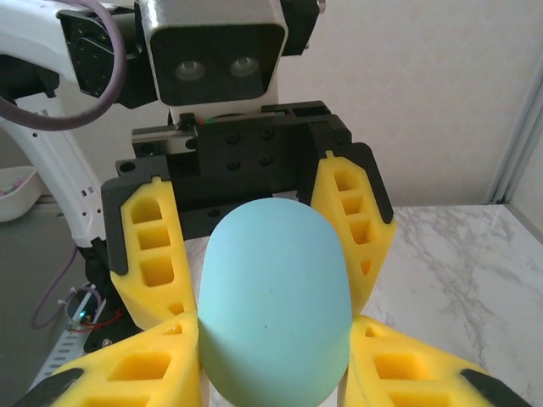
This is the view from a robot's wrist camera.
Prompt: Say the depth of the white bowl at pixel [15, 193]. No need to be exact.
Response: Maybe 73 cm.

Prompt: Looking at this photo, what's the depth of pixel [429, 265]? No need to be exact.
Response: Around 60 cm.

Prompt: Estimate how far from the lens pixel [417, 78] is. No need to be exact.
Response: Its depth is about 64 cm.

Prompt: Report the depth value at pixel [228, 194]. No need to be exact.
Response: Depth: 17 cm.

Prompt: Work out how far pixel [241, 72] is from the camera's viewpoint. No need to be exact.
Response: Maybe 11 cm.

Prompt: Quick one: depth of pixel [27, 189]? No need to be exact.
Response: 76 cm or so.

